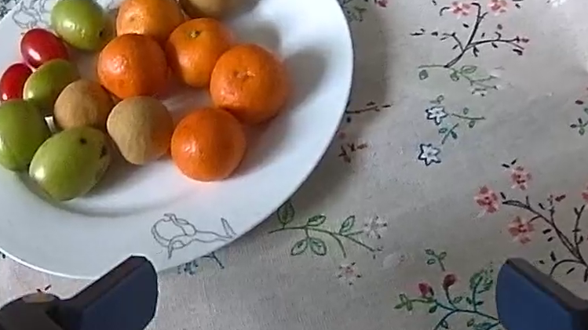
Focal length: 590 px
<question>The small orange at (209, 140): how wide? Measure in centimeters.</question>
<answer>3.1 cm</answer>
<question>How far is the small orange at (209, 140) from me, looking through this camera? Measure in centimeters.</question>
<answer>22.2 cm</answer>
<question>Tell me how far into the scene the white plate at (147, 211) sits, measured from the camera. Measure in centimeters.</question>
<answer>22.9 cm</answer>
